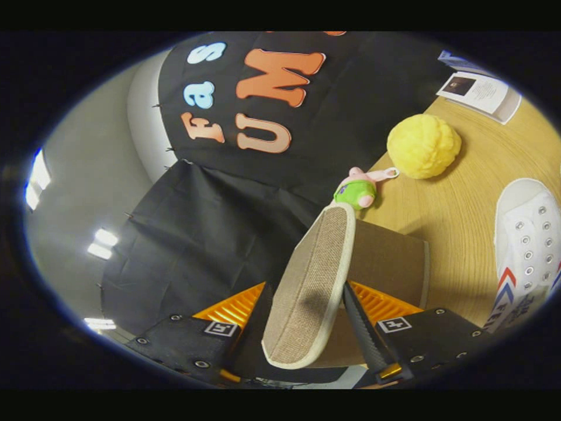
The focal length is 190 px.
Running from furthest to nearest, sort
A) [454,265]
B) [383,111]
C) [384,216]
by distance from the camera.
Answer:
[383,111] → [384,216] → [454,265]

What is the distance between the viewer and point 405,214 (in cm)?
31.2

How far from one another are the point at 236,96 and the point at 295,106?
0.27 meters

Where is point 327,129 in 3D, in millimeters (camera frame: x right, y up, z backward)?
(175, 369, -677)

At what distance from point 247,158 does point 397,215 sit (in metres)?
0.84

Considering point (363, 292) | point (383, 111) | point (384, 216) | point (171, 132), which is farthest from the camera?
point (171, 132)

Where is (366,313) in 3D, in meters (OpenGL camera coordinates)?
(0.045, -0.065, -0.083)

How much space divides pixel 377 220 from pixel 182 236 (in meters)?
0.92

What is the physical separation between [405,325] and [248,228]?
1001 millimetres

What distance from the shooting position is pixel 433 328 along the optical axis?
0.05m

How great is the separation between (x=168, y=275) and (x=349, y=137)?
1.10m

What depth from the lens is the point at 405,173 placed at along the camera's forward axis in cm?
26.9

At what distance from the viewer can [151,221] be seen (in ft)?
2.98

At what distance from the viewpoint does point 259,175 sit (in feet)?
3.56

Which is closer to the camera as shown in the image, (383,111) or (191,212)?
(383,111)

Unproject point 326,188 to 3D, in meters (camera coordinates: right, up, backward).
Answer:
(0.243, 0.135, -0.983)

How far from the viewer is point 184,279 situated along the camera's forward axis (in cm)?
81.4

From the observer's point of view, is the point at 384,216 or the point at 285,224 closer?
the point at 384,216

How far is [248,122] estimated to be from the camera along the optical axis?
773mm

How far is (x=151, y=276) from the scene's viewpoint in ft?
2.51

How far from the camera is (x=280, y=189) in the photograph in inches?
44.44

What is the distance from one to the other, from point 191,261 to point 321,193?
0.81 metres

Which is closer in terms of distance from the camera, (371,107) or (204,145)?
(371,107)
